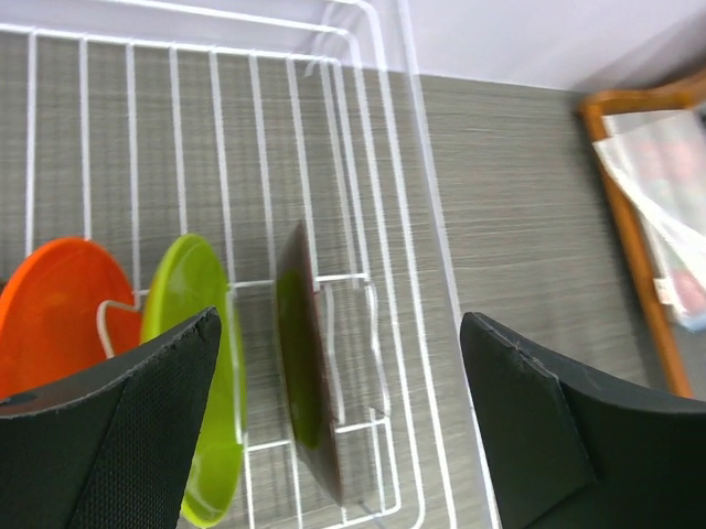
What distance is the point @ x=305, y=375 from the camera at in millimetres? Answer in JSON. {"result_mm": 195}
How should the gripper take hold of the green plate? Pinch it gently by its rim, with one finger on each face, and lift it straight up so it clears the wires.
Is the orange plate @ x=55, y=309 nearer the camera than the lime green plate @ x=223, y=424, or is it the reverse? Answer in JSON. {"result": "orange plate"}
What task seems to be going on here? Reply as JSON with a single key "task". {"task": "placing plates in a dish rack or taking them out"}
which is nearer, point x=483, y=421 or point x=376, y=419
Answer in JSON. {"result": "point x=483, y=421"}
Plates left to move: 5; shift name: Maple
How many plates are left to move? 5 plates
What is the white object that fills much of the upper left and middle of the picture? It is a white wire dish rack.
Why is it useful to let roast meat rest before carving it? Resting helps the meat hold on to its juices, so less runs out when you cut it.
